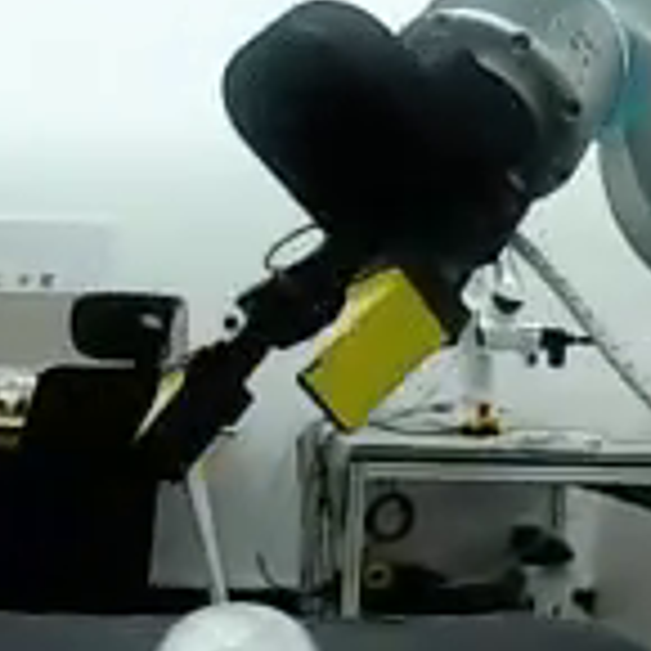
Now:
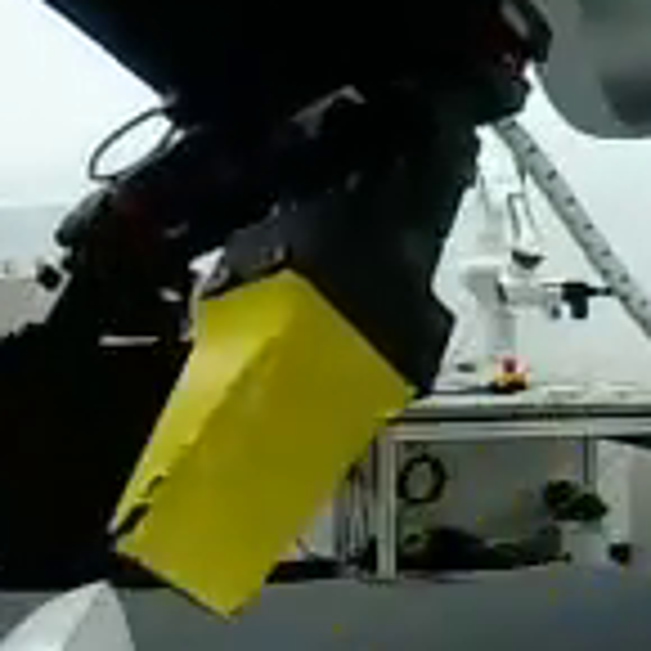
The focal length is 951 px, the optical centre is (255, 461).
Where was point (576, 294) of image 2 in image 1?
[554, 341]
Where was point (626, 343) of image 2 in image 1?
[602, 392]
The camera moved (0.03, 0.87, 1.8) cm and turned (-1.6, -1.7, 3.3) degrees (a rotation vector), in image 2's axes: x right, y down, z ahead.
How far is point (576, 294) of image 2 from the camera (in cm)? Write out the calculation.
In image 1: (554, 341)
Lens distortion: too large to triangulate
Estimated depth: about 253.2 cm
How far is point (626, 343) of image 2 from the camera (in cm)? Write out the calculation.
In image 1: (602, 392)
Lens distortion: too large to triangulate
Estimated depth: about 287.0 cm
